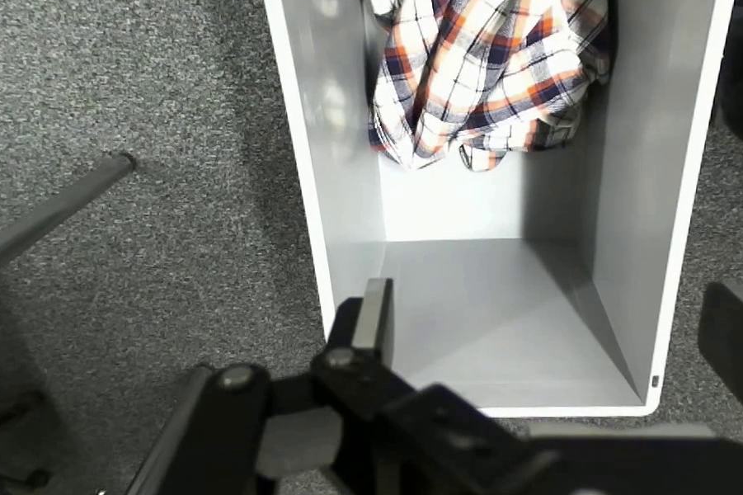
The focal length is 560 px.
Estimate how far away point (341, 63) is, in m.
0.704
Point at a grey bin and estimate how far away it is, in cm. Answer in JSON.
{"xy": [529, 250], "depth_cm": 102.4}
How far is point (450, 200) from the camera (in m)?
1.031
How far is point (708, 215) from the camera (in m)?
1.375
